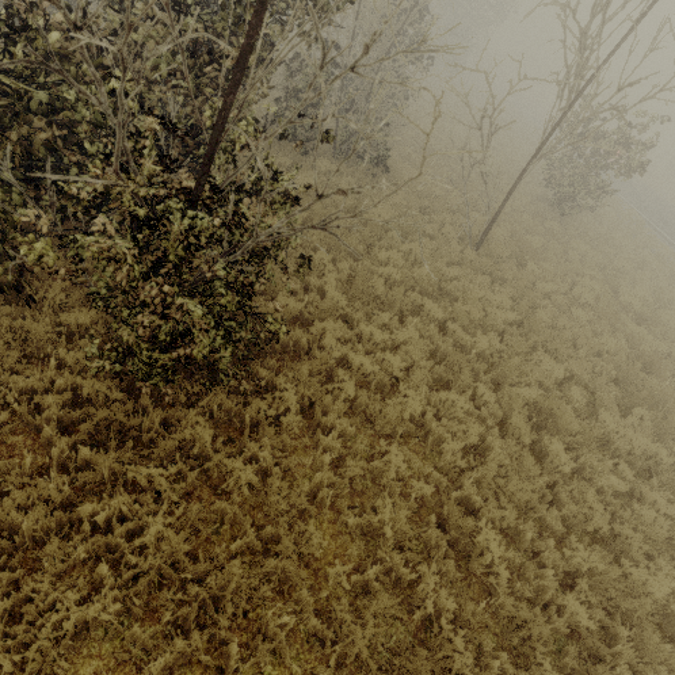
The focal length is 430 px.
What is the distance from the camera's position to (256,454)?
560 cm

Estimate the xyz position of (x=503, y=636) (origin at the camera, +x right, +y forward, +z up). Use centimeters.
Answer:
(195, 530, -349)

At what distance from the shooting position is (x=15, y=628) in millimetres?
3668

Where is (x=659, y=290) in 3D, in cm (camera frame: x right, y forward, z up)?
(1104, 1474, 164)

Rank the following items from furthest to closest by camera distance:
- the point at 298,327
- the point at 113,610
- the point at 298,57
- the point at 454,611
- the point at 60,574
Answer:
the point at 298,57 > the point at 298,327 > the point at 454,611 > the point at 60,574 > the point at 113,610

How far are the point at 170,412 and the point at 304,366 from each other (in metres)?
1.93

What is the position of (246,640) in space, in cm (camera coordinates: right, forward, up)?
(-89, 442, -294)

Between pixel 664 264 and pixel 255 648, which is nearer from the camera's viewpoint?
pixel 255 648

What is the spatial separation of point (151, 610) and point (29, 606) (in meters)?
1.03

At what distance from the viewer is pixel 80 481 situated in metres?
4.66

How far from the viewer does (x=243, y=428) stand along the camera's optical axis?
608 centimetres

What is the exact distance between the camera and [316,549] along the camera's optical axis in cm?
526

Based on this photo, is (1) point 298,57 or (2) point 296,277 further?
(1) point 298,57

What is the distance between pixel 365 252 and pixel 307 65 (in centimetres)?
604

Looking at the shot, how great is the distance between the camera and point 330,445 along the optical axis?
613cm

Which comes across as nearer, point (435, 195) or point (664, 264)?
point (435, 195)

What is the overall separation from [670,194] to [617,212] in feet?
61.4

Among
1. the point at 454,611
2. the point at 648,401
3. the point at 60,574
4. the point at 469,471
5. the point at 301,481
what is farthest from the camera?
the point at 648,401

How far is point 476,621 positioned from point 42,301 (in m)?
7.02

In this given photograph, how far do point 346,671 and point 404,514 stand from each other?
62.4 inches

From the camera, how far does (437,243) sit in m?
12.2

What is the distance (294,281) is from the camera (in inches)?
337

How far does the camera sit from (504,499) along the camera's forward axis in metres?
6.23
